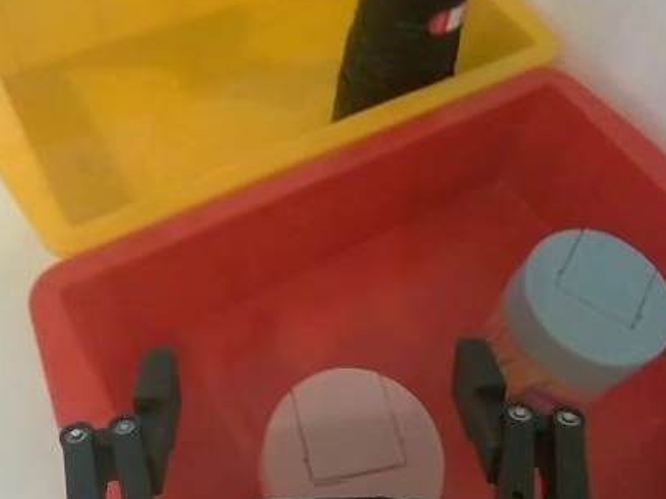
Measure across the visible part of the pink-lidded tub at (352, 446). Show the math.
True size ≈ 4.7 cm
Opposite edges: (267, 432), (439, 437)
Apparent size = √((439 - 267)² + (437 - 432)²) = 172 px
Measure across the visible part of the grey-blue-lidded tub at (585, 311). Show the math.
True size ≈ 5.0 cm
Opposite edges: (533, 248), (617, 383)
Apparent size = √((617 - 533)² + (383 - 248)²) = 159 px
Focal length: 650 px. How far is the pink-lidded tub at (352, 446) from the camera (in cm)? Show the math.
Distance = focal length × true size / apparent size = 650 × 4.7 / 172 = 17.8 cm
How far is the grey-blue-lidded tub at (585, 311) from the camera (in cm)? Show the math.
Distance = focal length × true size / apparent size = 650 × 5.0 / 159 = 20.4 cm
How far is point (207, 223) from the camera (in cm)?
22.8
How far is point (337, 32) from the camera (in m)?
0.384
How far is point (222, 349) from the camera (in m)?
0.273
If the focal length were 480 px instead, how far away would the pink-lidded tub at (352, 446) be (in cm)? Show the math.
Distance = focal length × true size / apparent size = 480 × 4.7 / 172 = 13.1 cm
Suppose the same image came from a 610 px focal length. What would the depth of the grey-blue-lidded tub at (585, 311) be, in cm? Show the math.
Distance = focal length × true size / apparent size = 610 × 5.0 / 159 = 19.2 cm
